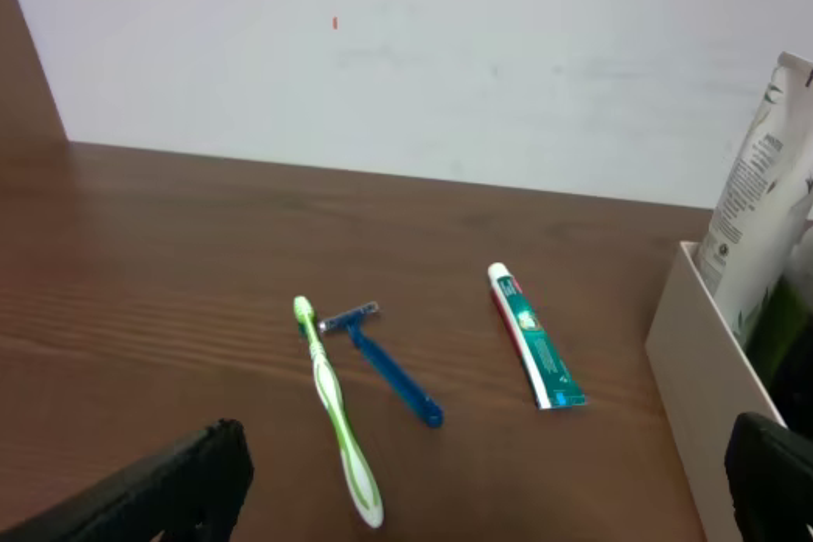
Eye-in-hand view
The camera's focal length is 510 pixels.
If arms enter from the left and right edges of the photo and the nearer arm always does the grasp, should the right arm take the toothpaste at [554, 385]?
yes
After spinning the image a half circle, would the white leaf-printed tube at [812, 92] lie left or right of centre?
left
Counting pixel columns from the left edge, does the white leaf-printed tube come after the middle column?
yes
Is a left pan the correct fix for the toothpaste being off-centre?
no
